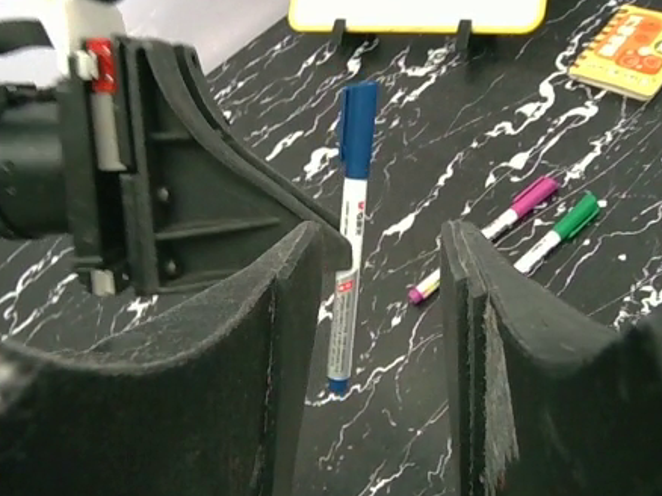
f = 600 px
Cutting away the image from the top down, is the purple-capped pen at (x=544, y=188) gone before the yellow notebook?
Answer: No
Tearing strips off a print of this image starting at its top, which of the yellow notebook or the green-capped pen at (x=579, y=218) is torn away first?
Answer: The yellow notebook
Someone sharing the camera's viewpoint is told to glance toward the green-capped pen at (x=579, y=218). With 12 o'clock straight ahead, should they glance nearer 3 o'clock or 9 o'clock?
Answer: 3 o'clock
